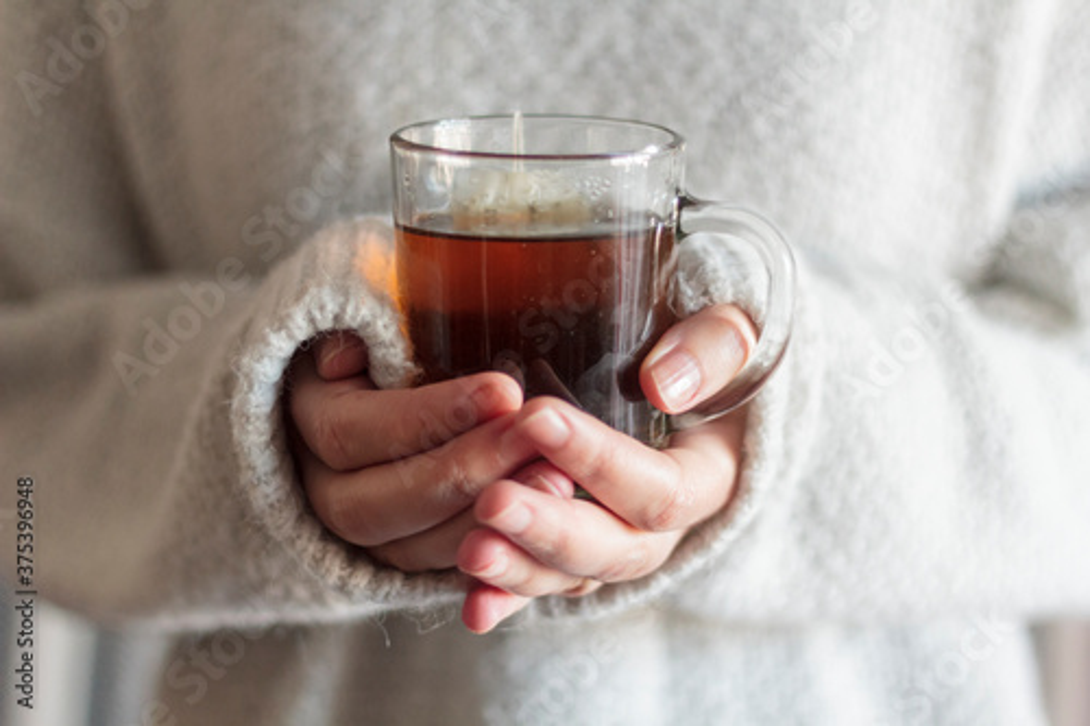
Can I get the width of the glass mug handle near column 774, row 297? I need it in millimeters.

about 36 mm

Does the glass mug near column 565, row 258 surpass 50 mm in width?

yes

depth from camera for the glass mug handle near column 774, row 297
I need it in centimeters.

about 41.3 cm

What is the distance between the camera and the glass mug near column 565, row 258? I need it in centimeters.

about 38.0 cm

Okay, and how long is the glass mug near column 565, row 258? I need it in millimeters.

about 111 mm

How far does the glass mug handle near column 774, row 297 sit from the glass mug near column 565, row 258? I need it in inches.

about 2.7 in

